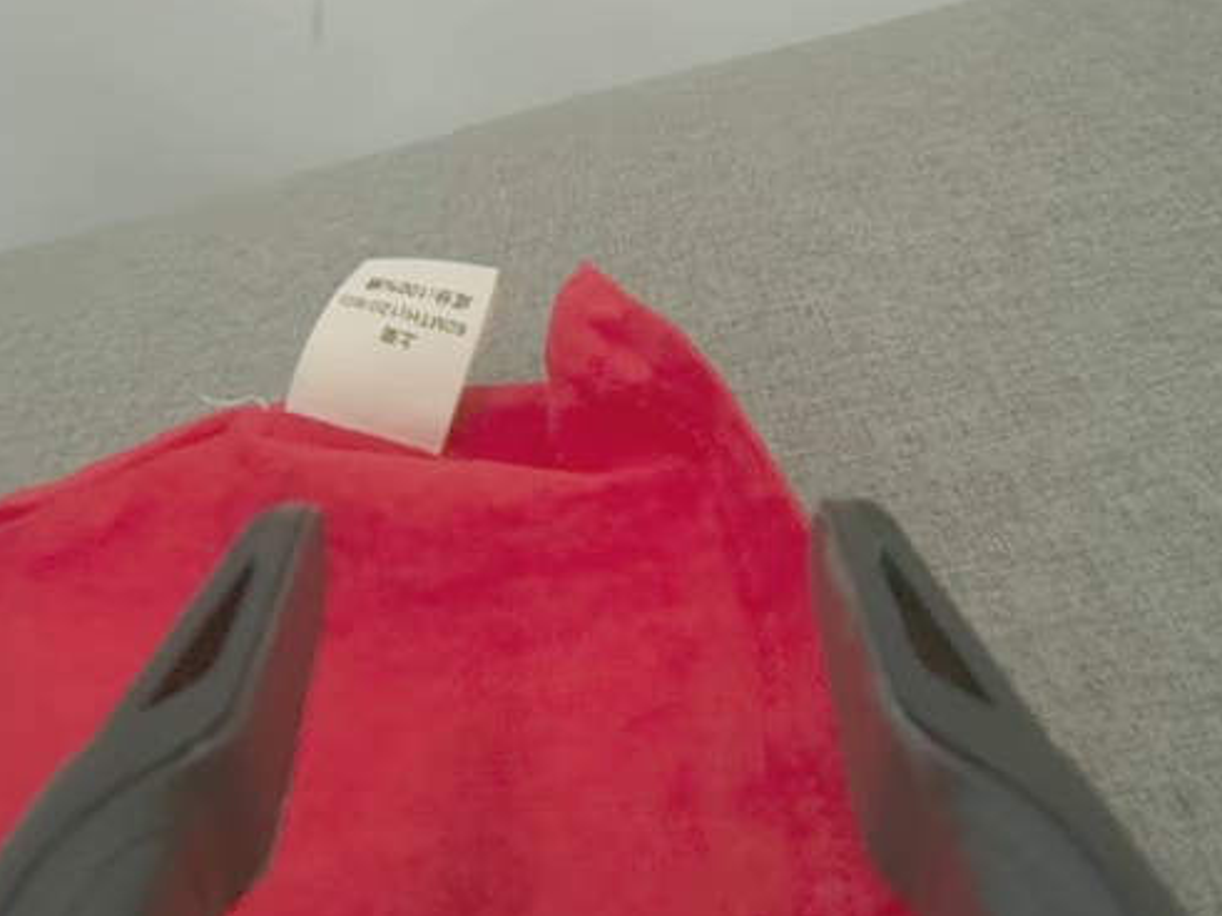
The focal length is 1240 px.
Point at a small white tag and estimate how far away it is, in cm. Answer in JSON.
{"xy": [384, 367], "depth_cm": 18.9}
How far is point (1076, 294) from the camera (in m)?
0.203
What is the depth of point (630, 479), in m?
0.177
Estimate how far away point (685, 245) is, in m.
0.249
